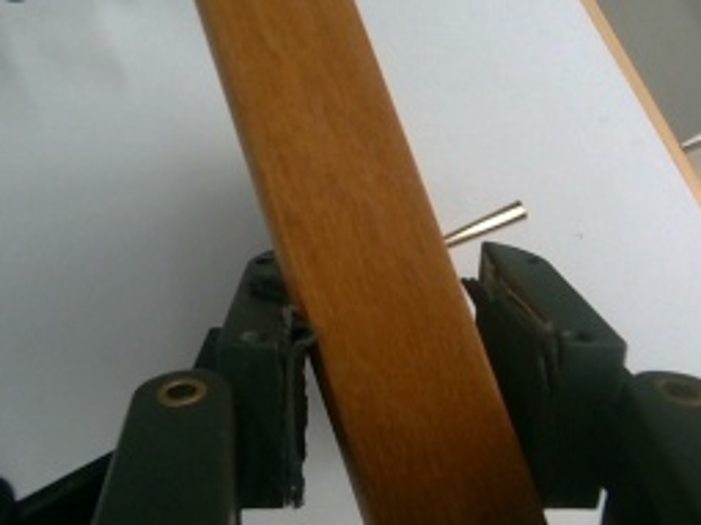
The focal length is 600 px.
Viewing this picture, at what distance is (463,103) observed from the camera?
321mm

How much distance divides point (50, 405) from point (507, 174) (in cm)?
23.8

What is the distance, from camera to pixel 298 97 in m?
0.09

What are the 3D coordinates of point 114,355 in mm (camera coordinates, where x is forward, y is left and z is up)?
(192, 77, -30)

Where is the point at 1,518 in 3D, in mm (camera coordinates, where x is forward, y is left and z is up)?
(55, 33, -24)

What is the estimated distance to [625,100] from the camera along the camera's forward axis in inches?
15.85

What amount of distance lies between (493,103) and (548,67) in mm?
68

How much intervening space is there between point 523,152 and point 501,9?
0.11 m

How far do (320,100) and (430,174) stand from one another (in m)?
0.21

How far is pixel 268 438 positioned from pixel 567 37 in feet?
1.31

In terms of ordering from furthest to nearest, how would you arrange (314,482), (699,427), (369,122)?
(314,482)
(369,122)
(699,427)

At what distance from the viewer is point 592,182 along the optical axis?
0.35 m

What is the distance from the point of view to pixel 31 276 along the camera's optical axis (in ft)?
0.62

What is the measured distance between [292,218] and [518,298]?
35 millimetres

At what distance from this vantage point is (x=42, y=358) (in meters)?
0.18

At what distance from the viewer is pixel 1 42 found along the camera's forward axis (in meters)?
0.21

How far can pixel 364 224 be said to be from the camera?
0.08m

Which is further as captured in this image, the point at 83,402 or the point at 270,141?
the point at 83,402

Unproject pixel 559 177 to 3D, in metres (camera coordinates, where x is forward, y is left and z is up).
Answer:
(0.335, -0.117, 0.048)

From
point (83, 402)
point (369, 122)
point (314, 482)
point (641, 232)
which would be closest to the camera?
point (369, 122)

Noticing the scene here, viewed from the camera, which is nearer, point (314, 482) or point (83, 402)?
point (83, 402)

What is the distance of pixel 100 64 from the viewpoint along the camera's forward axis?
22.8cm
